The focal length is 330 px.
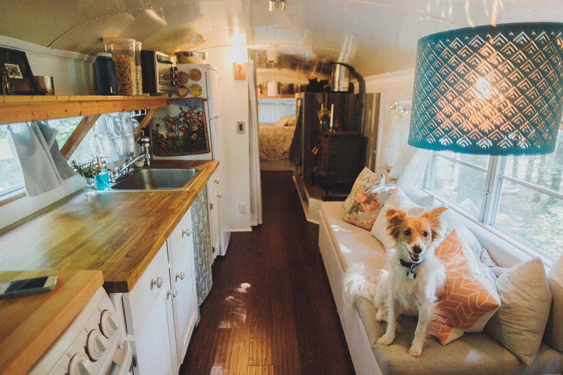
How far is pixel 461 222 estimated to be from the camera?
2.08m

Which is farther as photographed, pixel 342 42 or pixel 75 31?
pixel 342 42

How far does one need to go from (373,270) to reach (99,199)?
66.2 inches

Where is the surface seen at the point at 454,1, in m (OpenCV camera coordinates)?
(0.80, -0.86, 1.54)

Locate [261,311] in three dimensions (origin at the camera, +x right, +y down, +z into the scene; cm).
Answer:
(-15, 92, 247)

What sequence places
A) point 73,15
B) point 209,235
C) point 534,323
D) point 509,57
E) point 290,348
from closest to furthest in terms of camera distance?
point 509,57
point 534,323
point 73,15
point 290,348
point 209,235

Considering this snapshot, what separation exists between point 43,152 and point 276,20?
76.0 inches

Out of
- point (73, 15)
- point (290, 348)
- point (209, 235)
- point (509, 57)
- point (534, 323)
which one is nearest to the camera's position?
point (509, 57)

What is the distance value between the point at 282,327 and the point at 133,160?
1677 mm

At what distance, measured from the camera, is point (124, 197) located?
79.1 inches

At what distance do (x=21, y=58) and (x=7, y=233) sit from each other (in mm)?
752

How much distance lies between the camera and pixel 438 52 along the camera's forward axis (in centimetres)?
73

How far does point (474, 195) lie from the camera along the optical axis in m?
2.44

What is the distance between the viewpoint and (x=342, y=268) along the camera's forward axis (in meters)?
2.18

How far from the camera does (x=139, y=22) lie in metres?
2.06

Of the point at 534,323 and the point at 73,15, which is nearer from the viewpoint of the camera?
the point at 534,323

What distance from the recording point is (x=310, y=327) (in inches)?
90.9

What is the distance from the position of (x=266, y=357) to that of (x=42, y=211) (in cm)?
151

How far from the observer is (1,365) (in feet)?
2.18

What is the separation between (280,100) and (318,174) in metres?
3.48

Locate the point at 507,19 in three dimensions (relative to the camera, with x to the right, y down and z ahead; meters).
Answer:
(1.05, -0.78, 1.55)

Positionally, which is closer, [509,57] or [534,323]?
[509,57]

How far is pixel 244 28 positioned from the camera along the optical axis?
286cm
